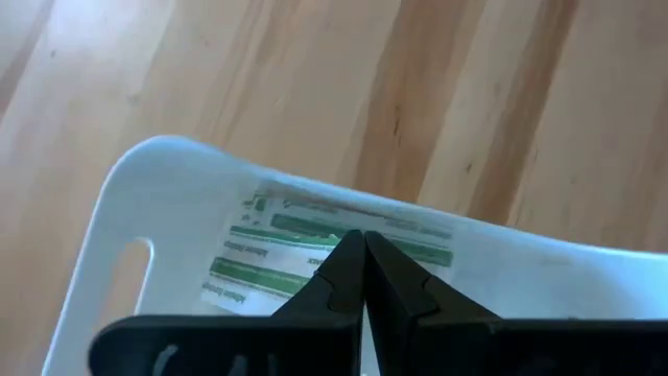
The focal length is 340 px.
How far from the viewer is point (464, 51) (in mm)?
179

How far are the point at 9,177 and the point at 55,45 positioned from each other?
0.295ft

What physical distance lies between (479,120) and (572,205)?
0.198 ft

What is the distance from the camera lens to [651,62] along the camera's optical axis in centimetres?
16.5

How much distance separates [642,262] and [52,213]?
317 mm

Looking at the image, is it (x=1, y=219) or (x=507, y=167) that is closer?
(x=507, y=167)

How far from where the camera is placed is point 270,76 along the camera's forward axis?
19.4 cm

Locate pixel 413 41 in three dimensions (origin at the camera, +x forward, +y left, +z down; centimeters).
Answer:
(18.4, -4.2, -8.2)

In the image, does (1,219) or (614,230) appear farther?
(1,219)

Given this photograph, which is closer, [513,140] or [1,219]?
[513,140]

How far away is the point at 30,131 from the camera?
0.214 m

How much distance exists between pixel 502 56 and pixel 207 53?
0.549ft

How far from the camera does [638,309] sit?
5.85 inches

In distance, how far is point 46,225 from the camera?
0.204 meters

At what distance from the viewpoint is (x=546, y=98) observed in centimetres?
17.0

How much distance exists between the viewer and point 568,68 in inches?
6.70

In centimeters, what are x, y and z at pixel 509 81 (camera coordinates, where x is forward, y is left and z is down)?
(17.4, -9.0, -5.7)
